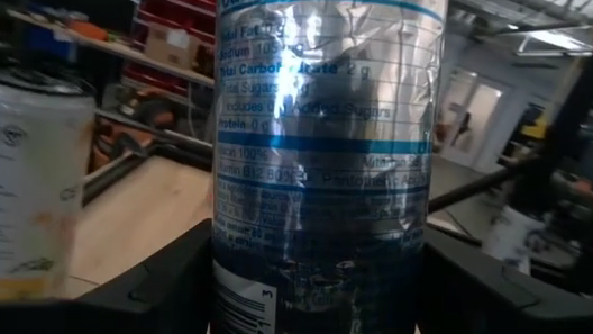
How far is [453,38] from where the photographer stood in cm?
501.5

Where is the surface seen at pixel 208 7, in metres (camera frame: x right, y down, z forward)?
(-0.895, -1.614, 3.666)

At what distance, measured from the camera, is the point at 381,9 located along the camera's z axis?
70 millimetres

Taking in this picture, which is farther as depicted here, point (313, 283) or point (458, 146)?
point (458, 146)

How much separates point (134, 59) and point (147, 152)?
2075mm

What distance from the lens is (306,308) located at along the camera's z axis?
0.235 ft

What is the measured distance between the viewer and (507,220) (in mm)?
576

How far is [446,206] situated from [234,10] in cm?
74.9

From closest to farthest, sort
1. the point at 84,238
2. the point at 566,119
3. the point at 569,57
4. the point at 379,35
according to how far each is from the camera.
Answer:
the point at 379,35
the point at 84,238
the point at 566,119
the point at 569,57

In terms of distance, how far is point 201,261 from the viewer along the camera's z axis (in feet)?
0.253

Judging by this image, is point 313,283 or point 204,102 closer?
point 313,283

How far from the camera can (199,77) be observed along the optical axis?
2503mm

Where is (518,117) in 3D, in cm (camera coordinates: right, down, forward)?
(297.0, -66.1, 497.9)

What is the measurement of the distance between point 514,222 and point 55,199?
601 mm

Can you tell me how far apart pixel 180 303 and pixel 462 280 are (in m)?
0.056

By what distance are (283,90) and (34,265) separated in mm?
205

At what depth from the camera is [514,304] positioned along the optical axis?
6.2cm

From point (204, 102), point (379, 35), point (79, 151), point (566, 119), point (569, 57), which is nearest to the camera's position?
point (379, 35)

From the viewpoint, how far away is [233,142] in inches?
3.02

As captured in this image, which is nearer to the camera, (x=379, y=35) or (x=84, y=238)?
(x=379, y=35)

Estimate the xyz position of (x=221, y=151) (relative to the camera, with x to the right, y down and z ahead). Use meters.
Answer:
(-0.017, -0.003, 0.080)

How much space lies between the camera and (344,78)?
0.228 ft

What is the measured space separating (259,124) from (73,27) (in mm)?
3178
